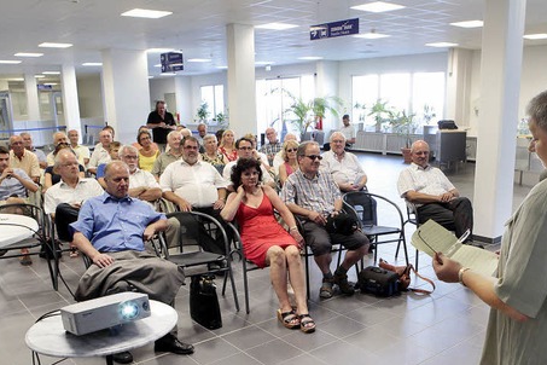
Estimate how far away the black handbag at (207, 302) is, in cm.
368.4
